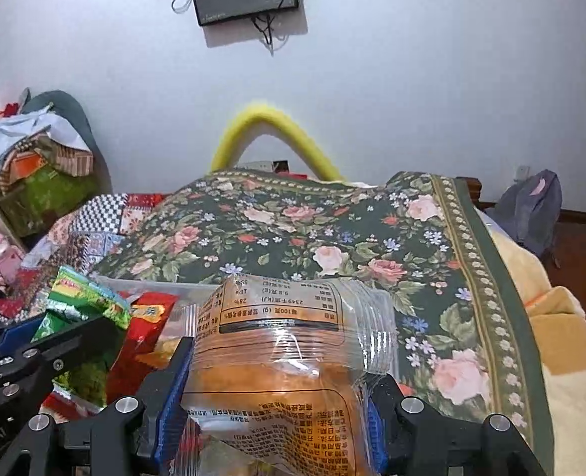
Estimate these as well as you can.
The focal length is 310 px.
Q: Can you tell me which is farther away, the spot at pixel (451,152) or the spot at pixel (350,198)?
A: The spot at pixel (451,152)
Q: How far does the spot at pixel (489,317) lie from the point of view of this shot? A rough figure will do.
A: 26 cm
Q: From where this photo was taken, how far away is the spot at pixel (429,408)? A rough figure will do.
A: 7 cm
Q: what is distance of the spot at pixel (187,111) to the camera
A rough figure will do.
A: 127 cm
